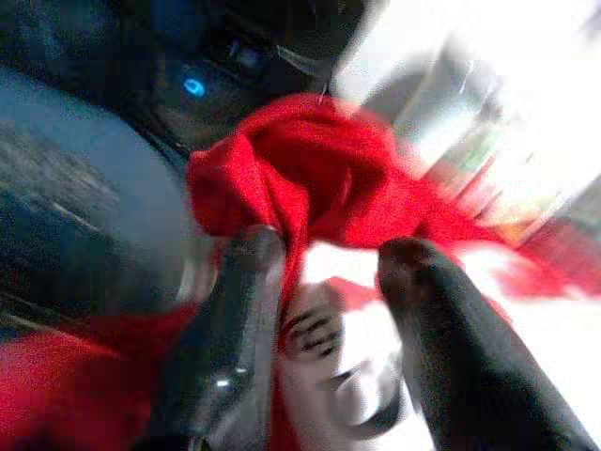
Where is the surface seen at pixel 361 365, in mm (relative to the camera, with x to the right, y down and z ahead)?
(16, 37, 98)

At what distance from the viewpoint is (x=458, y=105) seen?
61.6 cm

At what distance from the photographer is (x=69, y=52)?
1.016ft

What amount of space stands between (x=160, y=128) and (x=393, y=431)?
0.338m

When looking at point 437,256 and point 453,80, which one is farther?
point 453,80

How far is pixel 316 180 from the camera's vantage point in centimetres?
13.2

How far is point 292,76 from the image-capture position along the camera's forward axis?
314 millimetres

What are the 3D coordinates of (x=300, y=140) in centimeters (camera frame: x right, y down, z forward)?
(0.1, -2.8, 12.9)

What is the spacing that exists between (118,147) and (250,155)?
31.9 centimetres

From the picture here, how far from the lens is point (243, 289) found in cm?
7.1

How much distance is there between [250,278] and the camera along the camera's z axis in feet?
0.244

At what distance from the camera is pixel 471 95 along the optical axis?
61.2 cm

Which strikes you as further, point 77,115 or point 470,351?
point 77,115

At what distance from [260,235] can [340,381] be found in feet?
0.143

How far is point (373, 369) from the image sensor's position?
0.318 ft

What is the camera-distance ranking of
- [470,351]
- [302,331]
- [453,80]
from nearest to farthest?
[470,351] < [302,331] < [453,80]

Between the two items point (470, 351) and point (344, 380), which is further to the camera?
point (344, 380)

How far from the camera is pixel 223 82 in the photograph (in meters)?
0.320

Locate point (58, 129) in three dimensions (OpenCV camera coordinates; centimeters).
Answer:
(-24.0, -9.3, 37.7)

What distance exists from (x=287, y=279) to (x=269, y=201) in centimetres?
2.6

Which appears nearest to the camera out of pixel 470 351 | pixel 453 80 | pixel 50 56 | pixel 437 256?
pixel 470 351

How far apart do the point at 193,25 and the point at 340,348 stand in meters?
0.277

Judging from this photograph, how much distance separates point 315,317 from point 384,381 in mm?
24
